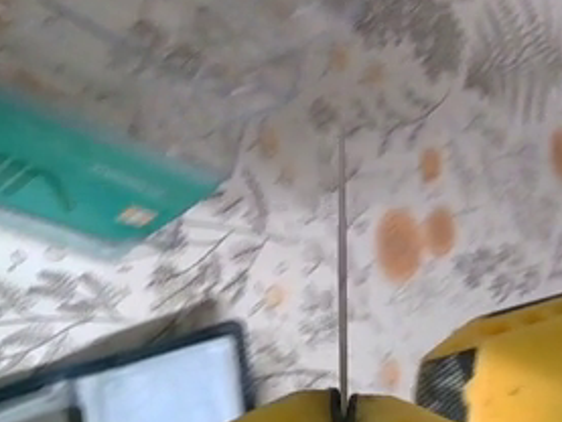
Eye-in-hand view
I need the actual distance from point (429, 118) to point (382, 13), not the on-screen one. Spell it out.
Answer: sixty-seven millimetres
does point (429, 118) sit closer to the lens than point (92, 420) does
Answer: nope
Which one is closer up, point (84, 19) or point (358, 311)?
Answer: point (84, 19)
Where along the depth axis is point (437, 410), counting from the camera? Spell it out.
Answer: two hundred thirteen millimetres
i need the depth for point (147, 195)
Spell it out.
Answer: two hundred sixty millimetres
